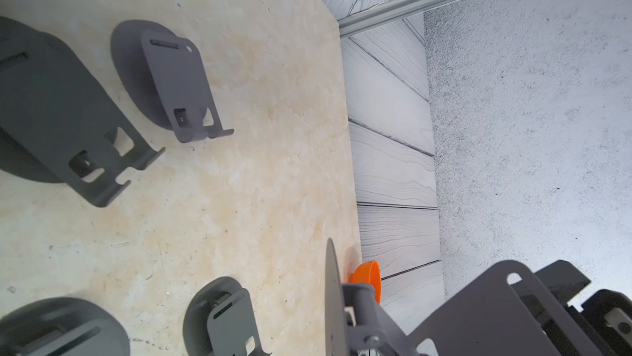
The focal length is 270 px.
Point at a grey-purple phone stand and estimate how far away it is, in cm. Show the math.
Pixel: (158, 65)
Edges: (131, 97), (203, 67)
Size in pixels = sqrt((203 - 131)^2 + (97 - 67)^2) = 78 px
Actual size ≈ 6.8 cm
Distance = focal length * actual size / size in pixels = 270 * 6.8 / 78 = 23.5 cm
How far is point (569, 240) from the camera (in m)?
0.63
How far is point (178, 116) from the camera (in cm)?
23.8
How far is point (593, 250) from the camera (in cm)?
61.4
